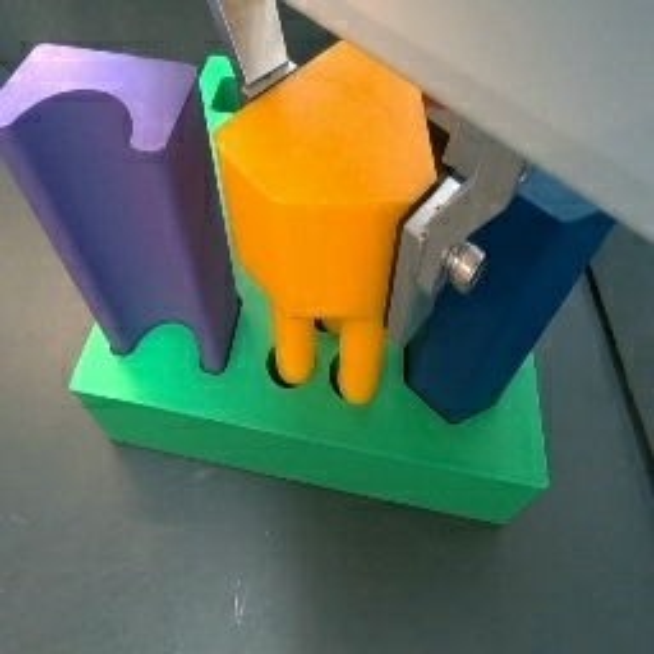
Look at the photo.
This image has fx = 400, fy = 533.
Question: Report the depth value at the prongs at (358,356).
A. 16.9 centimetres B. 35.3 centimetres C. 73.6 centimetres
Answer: A

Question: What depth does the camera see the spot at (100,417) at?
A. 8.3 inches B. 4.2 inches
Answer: A

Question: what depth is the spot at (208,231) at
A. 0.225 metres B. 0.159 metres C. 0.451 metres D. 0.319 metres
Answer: B

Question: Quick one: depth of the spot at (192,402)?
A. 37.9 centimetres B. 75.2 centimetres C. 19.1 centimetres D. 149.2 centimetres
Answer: C

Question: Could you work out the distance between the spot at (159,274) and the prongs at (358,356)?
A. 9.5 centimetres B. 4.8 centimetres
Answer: A

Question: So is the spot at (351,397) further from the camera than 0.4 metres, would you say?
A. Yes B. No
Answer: B

